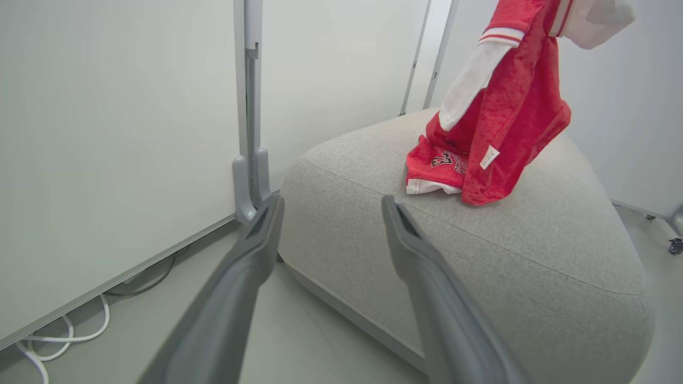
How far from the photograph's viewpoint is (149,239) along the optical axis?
52.9 cm

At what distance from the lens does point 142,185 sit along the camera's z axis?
1.579ft

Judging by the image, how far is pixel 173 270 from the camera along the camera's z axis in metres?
0.621

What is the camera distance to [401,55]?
1.278 m

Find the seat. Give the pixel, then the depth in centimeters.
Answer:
[480,250], 31.6 centimeters

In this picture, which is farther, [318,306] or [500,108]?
[318,306]

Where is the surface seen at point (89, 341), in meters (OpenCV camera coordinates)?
(-0.462, 0.292, 0.453)

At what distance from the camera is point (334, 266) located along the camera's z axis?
44.8cm

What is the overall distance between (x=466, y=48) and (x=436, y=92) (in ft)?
0.812

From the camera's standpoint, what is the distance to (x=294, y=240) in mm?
496

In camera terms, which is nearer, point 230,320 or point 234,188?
point 230,320

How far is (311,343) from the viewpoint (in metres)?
0.511

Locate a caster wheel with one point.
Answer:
(674, 245)

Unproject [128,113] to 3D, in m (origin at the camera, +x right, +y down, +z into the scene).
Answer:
(-0.349, -0.117, 0.421)

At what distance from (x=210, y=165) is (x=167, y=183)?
9.9 cm

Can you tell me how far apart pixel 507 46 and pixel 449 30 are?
1.207m

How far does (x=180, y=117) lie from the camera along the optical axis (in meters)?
0.497

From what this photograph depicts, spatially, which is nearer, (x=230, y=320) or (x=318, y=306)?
(x=230, y=320)

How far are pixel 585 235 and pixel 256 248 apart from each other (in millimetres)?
414
